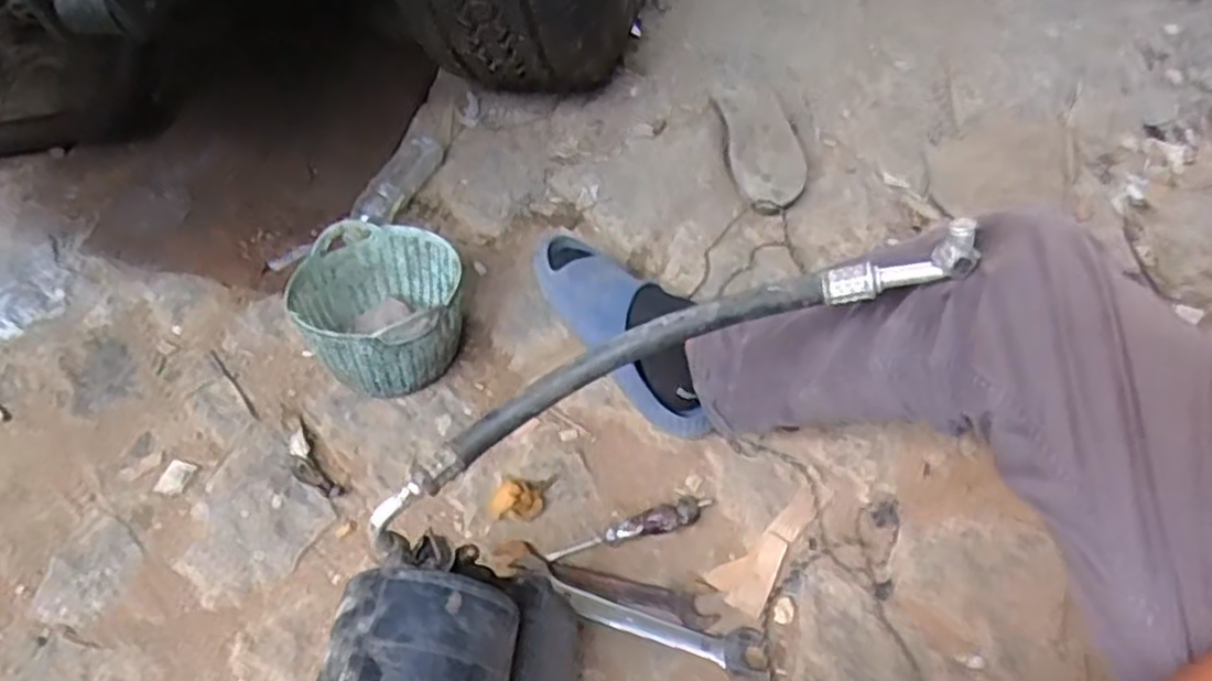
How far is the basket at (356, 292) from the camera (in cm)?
99.6
